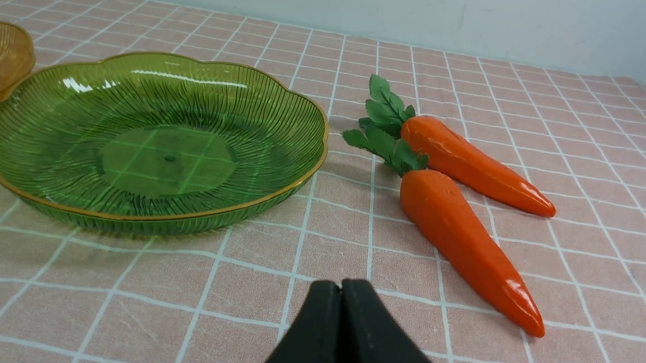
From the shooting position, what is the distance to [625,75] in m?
0.72

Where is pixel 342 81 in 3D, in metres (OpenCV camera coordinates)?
(0.023, -0.115, 0.586)

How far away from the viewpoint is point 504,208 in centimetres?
42.2

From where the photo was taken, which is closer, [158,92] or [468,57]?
[158,92]

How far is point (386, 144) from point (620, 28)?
47.6 cm

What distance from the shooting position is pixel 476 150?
0.43 metres

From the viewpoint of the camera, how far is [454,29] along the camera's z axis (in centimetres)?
70.7

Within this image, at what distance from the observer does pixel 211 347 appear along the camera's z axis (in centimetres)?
27.4

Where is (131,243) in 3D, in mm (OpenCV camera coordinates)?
(-123, 40, 329)

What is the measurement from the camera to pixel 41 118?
39.9cm

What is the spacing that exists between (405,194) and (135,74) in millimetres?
268

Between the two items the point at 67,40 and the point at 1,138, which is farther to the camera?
the point at 67,40

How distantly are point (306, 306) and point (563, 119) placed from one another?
56.4cm

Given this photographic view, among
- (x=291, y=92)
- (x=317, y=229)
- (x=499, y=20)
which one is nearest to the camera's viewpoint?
(x=317, y=229)

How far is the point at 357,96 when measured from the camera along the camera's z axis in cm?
55.9

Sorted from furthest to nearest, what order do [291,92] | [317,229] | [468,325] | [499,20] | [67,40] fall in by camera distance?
[499,20]
[67,40]
[291,92]
[317,229]
[468,325]

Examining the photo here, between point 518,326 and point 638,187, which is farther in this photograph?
point 638,187

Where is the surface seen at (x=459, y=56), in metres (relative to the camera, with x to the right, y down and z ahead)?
(0.190, -0.173, 0.707)

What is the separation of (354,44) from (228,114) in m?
0.29

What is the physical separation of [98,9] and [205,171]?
40.3cm

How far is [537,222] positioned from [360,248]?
0.16 metres

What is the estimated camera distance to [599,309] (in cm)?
34.0

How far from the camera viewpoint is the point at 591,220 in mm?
425
